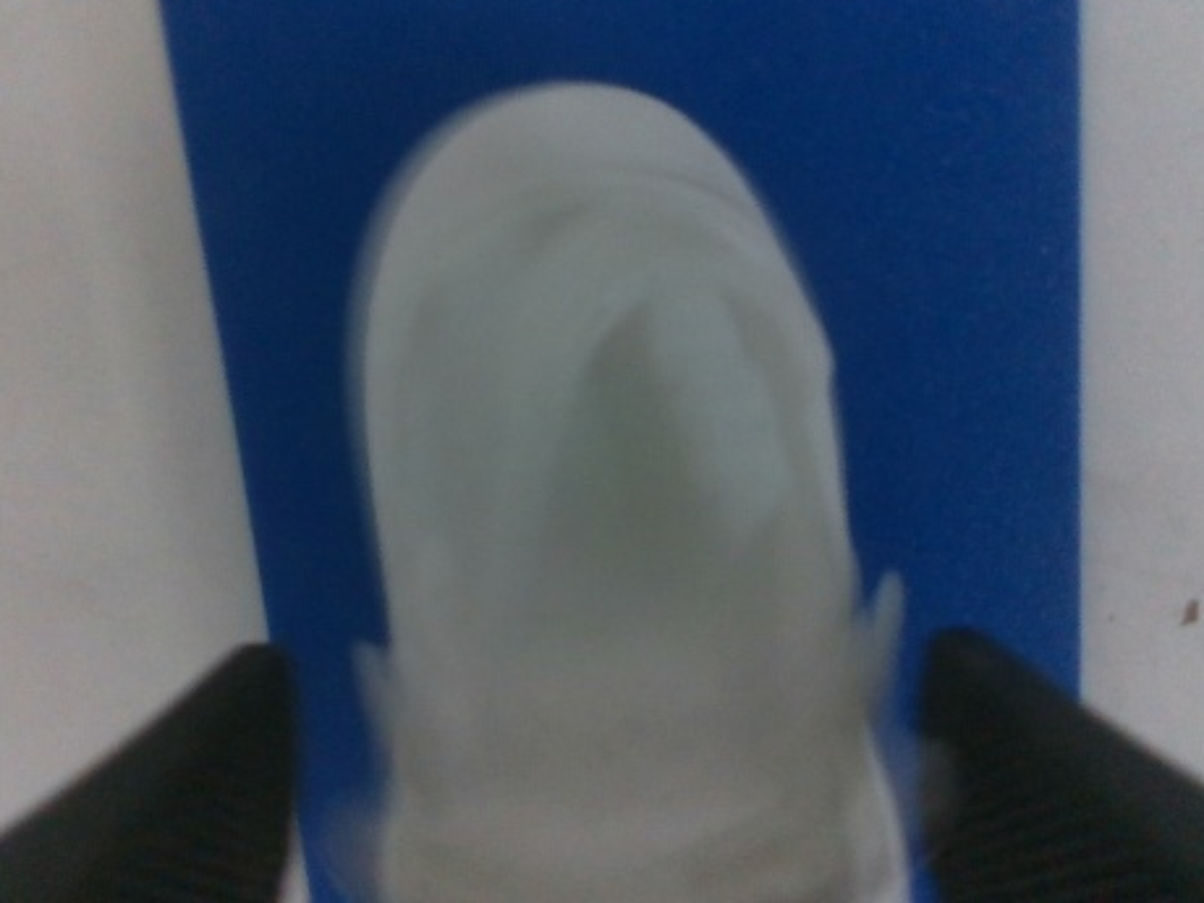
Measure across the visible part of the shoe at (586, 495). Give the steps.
Real span ~ 5.7 cm
Edges: (370, 499), (843, 491)
Span in pixels = sqrt((843 - 370)**2 + (499 - 491)**2) = 473 px
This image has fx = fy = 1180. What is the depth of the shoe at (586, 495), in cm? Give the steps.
Distance = focal length * real span / span in pixels = 1180 * 5.7 / 473 = 14.2 cm
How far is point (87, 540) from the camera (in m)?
0.160
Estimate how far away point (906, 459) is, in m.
0.137
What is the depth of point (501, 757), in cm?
14.5
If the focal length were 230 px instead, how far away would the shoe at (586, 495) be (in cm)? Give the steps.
Distance = focal length * real span / span in pixels = 230 * 5.7 / 473 = 2.8 cm
